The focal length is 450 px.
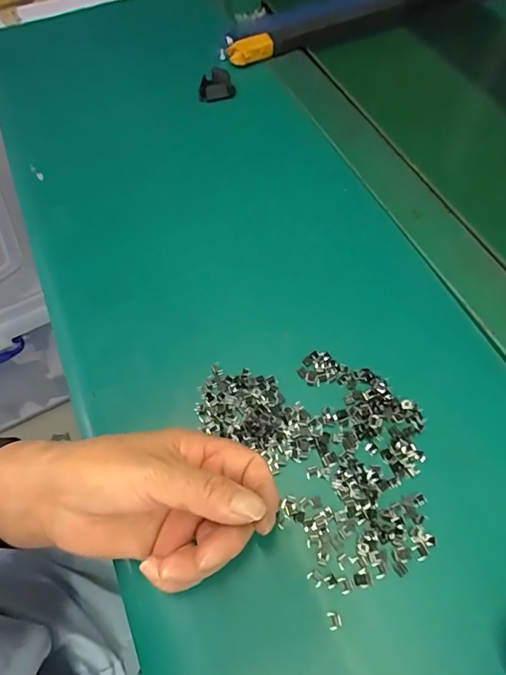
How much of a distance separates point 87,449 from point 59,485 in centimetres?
2.1

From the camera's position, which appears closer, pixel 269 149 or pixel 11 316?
pixel 269 149

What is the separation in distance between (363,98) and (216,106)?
10.18 inches

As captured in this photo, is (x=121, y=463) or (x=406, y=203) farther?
(x=406, y=203)

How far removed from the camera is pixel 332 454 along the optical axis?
298mm

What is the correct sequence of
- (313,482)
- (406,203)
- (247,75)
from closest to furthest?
(313,482) < (406,203) < (247,75)

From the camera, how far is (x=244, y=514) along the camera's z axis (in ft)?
0.73

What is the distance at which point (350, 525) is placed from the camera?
27.7 centimetres

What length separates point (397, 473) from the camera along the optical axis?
291 millimetres

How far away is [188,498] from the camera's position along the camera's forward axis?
0.719ft

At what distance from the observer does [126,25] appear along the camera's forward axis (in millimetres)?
641

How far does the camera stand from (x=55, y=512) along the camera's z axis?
0.23 m

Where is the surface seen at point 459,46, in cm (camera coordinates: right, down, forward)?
(29.7, -41.8, 64.0)

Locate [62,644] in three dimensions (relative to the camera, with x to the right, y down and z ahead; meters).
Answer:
(-0.138, 0.223, 0.324)

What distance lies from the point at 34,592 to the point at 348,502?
0.897 ft

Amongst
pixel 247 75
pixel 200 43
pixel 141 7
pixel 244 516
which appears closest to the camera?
pixel 244 516

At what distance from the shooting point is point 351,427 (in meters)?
0.31

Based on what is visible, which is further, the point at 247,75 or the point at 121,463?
the point at 247,75

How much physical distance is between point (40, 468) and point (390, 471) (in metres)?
0.21

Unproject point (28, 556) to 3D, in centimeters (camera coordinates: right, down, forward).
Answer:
(-20.6, 20.1, 40.9)

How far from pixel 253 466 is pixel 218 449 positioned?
0.071ft

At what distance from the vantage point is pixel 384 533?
27.3 centimetres

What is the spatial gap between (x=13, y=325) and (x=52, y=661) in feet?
1.96
